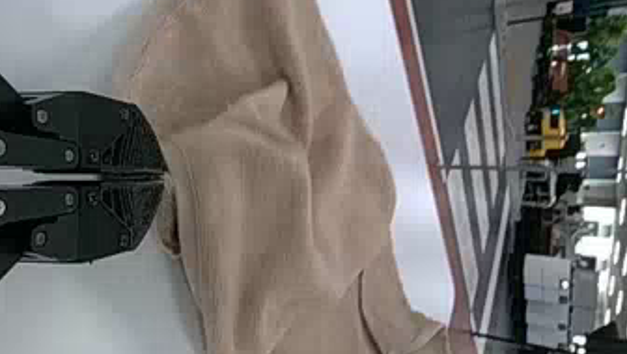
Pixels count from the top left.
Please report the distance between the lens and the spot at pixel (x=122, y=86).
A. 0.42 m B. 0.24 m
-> B.
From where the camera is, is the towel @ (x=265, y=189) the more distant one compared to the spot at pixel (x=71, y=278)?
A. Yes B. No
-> A.
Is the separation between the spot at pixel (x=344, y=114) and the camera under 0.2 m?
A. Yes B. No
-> B.
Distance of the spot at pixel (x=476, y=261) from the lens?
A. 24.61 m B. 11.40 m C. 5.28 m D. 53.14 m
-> C.
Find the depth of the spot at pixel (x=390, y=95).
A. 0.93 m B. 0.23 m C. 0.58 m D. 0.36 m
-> C.
